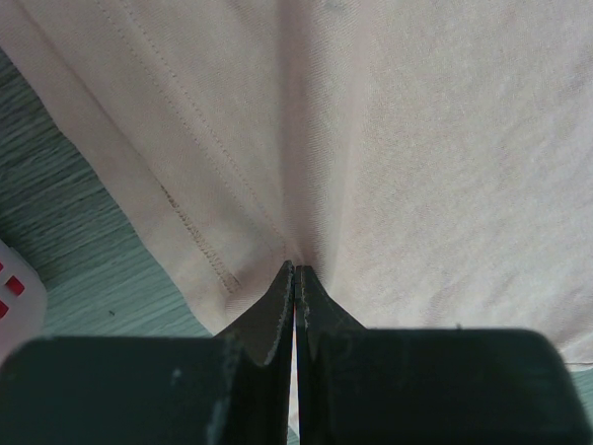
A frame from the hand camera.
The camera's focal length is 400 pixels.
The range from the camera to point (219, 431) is 3 cm.
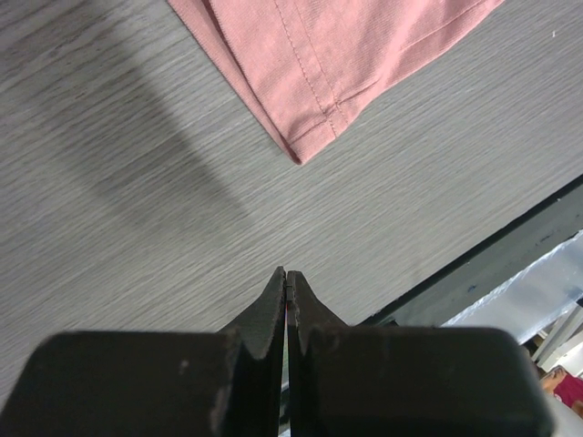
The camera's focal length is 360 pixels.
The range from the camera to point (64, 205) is 12 cm.
